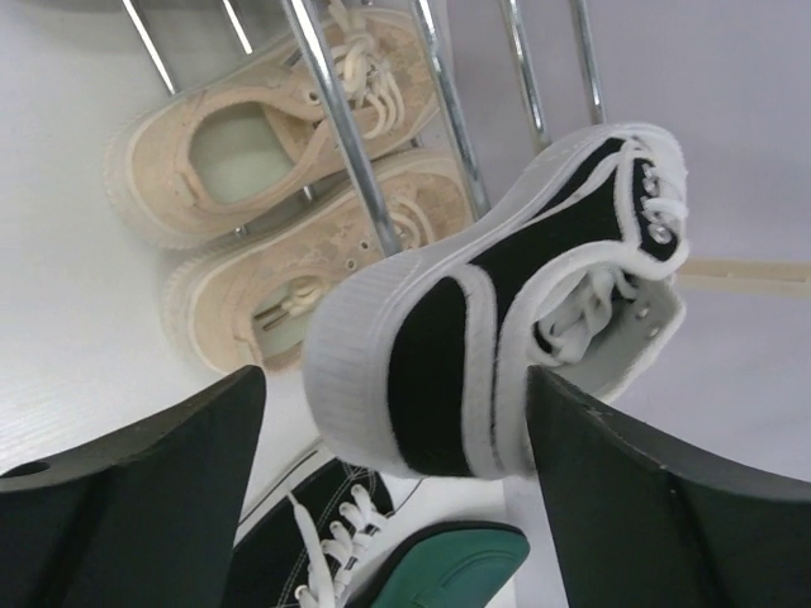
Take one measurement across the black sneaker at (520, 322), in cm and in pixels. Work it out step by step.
Real size ≈ 15.6 cm
Opposite edges: (331, 447), (686, 214)
Size in the image = √((686 - 331)² + (447 - 214)²) = 425 px
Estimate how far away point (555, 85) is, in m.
0.372
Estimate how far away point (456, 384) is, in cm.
14.7
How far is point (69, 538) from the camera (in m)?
0.062
